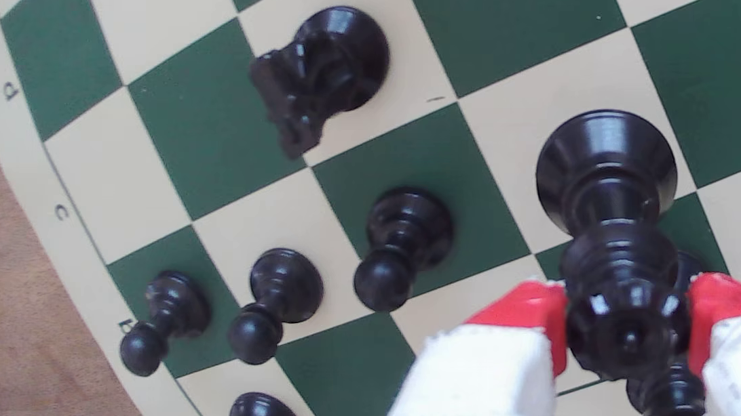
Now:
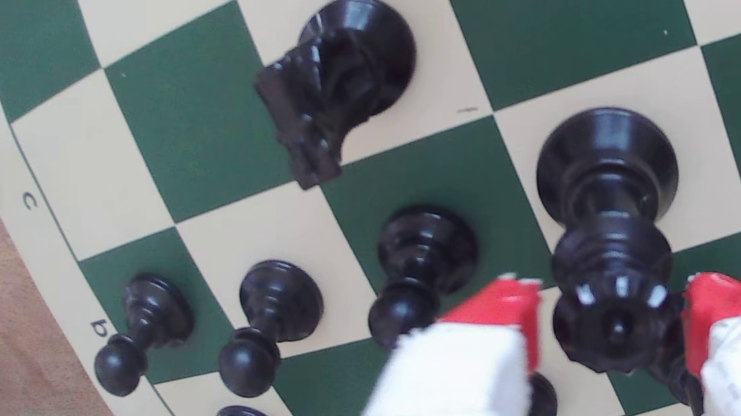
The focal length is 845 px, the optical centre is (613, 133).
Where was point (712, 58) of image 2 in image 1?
[641, 37]
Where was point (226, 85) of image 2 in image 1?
[232, 92]
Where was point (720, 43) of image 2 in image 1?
[648, 24]
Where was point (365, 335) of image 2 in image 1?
[362, 311]
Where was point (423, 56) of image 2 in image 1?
[396, 55]
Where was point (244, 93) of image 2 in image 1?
[247, 98]
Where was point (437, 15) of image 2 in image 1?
[405, 19]
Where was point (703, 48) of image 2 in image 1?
[632, 29]
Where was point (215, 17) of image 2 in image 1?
[220, 34]
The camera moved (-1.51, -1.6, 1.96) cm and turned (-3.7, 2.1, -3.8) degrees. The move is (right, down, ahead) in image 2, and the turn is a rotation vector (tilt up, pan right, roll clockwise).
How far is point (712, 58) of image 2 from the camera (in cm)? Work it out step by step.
Same point in image 1: (641, 37)
Lens distortion: small
With the camera's turn undone = (641, 37) rotated by (3.7, -2.1, 3.8) degrees = (618, -18)
Shift in x = 618 - 712 = -94 px
Pixels from centre = 618 - 613 = 5 px
Depth = (focal length * move right - pixels from centre * move ahead) / shift = (845 * (-1.51) - 5 * 1.96) / (-94) = (-1275.95 - 9.8) / (-94) = -1285.75 / (-94) = 13.7 cm
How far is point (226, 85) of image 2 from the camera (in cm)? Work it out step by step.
Same point in image 1: (232, 92)
Lens distortion: too large to triangulate
Depth: about 13.8 cm
